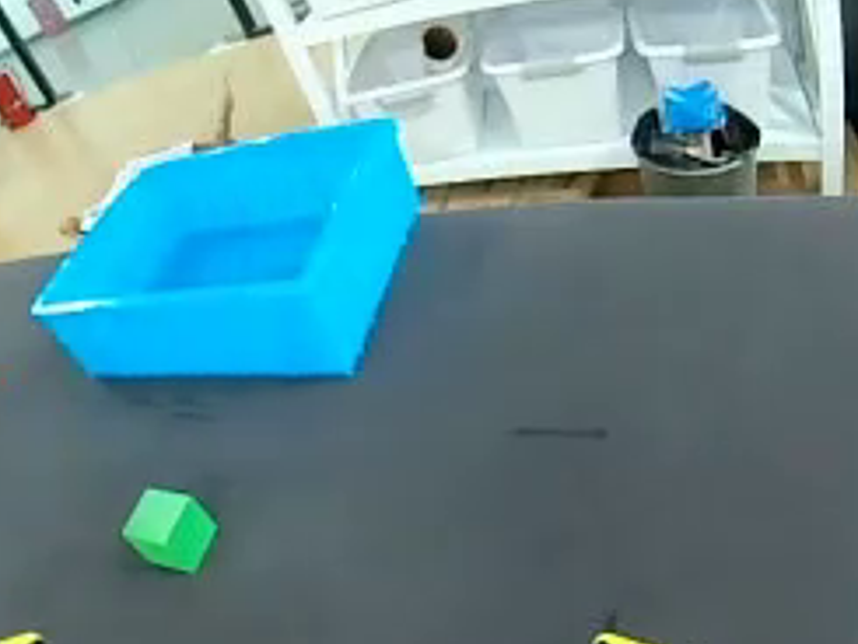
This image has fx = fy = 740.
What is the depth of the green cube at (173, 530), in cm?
37.9
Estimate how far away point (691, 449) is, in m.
0.30
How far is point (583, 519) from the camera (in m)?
0.30
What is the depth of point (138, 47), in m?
3.73
